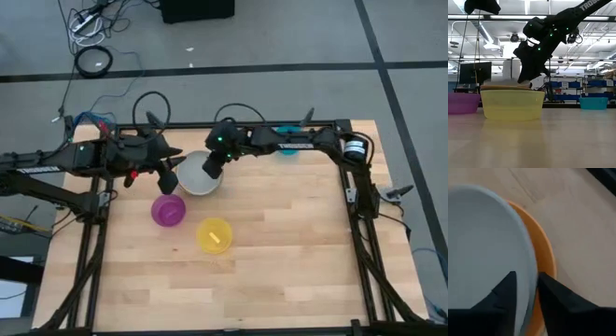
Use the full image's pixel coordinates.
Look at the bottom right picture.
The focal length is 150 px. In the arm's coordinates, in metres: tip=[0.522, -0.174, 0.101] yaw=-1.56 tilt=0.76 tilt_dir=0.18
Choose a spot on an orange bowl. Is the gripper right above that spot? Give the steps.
Orange bowl: pixel (545, 261)
Where the gripper would land: (529, 294)
Gap right in the image ≈ 0.018 m
Gap up in the image ≈ 0.022 m
Image right, in the arm's axes = (cos(yaw), sin(yaw)) = (cos(-1.56), sin(-1.56)) = (0.011, -1.000)
Image up, in the arm's axes = (-sin(yaw), cos(yaw)) = (1.000, 0.011)
Move = gap right × image right + gap up × image up = 0.018 × (0.011, -1.000) + 0.022 × (1.000, 0.011) = (0.022, -0.018) m
New position = tip + move = (0.522, -0.174) + (0.022, -0.018) = (0.544, -0.192) m
Distance to move = √(0.022² + (-0.018)²) = 0.028 m
Lined up (within 0.02 m)? 0.028 ≥ 0.02, so no
